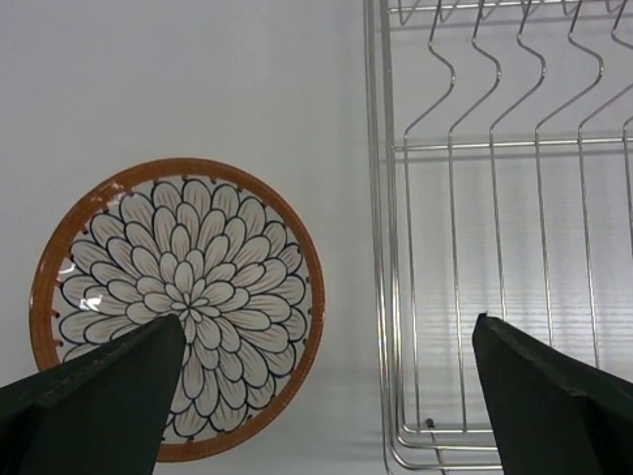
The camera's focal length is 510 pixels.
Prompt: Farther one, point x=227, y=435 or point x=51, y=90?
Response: Point x=51, y=90 is deeper.

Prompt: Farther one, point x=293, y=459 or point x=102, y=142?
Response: Point x=102, y=142 is deeper.

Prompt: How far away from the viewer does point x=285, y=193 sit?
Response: 39.0 cm, roughly.

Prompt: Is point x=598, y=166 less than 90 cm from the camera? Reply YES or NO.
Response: YES

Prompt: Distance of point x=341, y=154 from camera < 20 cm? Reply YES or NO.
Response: NO

